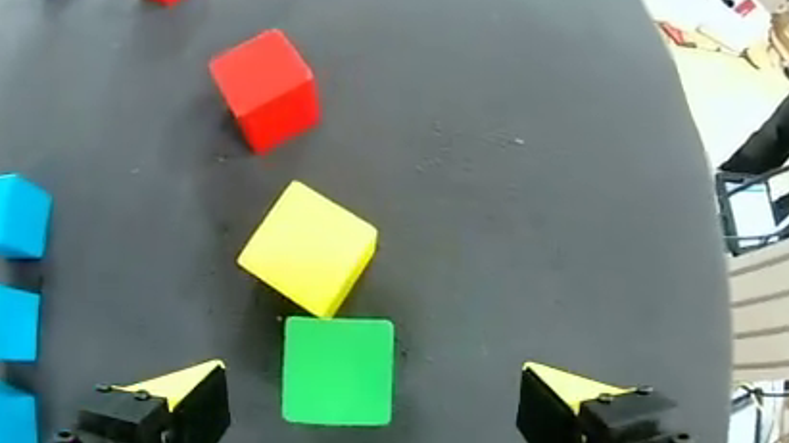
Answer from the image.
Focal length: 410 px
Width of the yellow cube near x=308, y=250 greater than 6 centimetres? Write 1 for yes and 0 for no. 0
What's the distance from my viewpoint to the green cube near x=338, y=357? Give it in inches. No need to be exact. 4 inches
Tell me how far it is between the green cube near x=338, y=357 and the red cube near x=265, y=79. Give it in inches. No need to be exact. 4 inches
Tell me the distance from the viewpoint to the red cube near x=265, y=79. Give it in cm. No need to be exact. 13 centimetres
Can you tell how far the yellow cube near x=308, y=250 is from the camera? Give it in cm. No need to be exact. 11 centimetres
